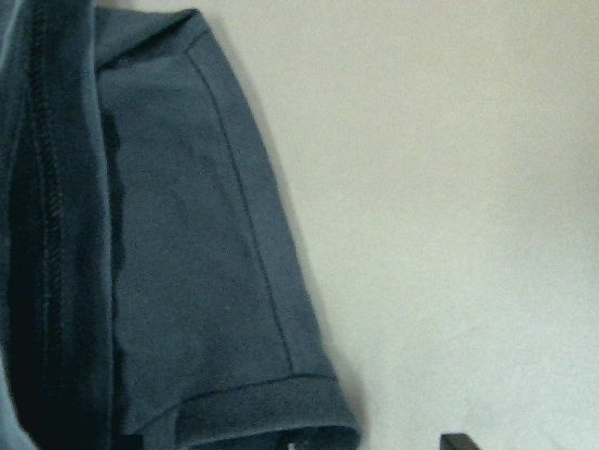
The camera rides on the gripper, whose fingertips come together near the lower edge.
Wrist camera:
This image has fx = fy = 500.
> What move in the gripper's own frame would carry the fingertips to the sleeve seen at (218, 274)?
Left by 0.027 m; up by 0.048 m; forward by 0.065 m.
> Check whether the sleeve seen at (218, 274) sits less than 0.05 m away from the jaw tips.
No.
